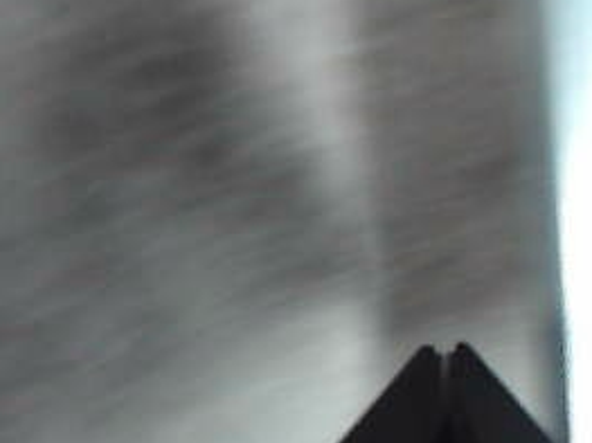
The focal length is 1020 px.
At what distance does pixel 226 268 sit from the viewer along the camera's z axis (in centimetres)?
13.0

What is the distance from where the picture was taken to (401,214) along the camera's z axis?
14.4cm

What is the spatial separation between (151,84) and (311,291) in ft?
0.116

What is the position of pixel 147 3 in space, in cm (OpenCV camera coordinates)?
(-1.7, -2.5, 12.0)

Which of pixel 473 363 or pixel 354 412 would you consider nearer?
pixel 473 363

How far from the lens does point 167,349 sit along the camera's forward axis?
12.8 cm

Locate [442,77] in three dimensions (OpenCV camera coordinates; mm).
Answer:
(21, -21, 145)

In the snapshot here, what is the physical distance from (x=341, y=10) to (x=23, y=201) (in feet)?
0.154

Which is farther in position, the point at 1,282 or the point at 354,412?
the point at 354,412

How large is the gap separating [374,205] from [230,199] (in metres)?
0.022

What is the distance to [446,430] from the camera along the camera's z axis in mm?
104

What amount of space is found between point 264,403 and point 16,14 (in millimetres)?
57

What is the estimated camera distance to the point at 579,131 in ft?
0.390

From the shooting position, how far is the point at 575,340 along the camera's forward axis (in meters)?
0.119

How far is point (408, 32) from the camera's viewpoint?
0.463ft

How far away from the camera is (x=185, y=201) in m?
0.126

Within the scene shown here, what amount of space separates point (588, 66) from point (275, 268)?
0.156ft

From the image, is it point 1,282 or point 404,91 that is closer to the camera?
point 1,282

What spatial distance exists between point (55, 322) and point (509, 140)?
7.2 cm

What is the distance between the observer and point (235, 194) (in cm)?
12.9

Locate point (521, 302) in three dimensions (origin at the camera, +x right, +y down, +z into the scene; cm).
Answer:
(3.5, 1.3, 16.0)
